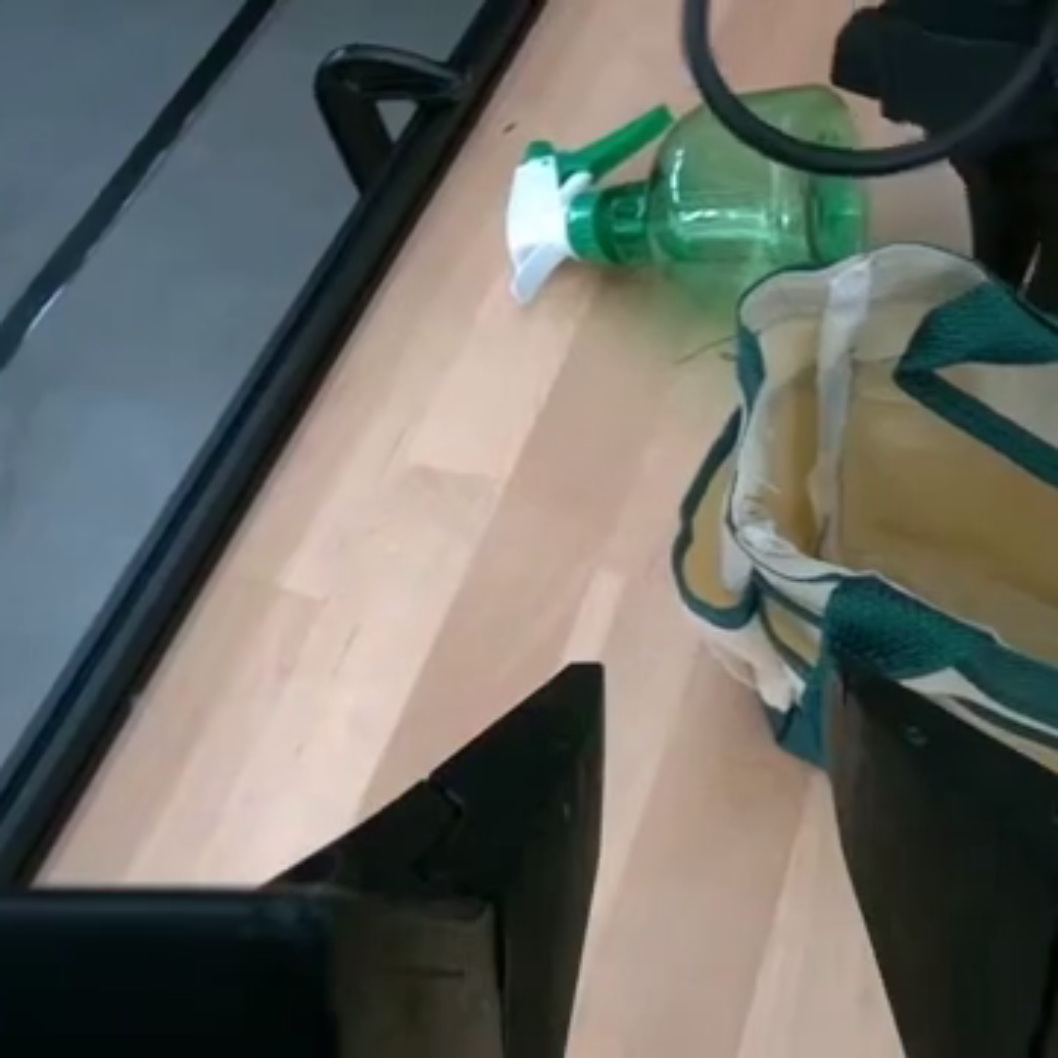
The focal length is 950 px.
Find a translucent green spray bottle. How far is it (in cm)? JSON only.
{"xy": [730, 218], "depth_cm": 34.6}
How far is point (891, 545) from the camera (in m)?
0.322
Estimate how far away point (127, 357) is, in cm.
158.9
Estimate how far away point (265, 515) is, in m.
0.381
